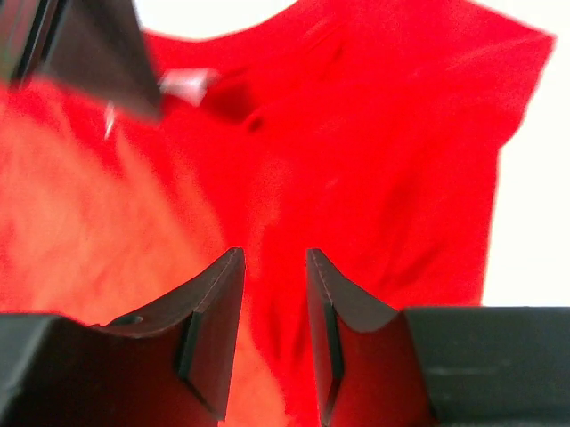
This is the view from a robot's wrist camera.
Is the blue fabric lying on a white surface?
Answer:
The fabric is on a white surface, but it's red, not blue.
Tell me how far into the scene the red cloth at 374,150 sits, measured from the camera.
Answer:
~17.0 cm.
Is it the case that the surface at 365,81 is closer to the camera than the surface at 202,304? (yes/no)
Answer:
No.
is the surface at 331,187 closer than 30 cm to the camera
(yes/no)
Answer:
Yes.
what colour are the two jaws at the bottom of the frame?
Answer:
Black or dark grey
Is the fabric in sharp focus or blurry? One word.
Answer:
Blurry
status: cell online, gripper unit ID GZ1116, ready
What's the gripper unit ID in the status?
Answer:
GZ1116
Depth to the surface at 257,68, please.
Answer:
~17.9 cm.
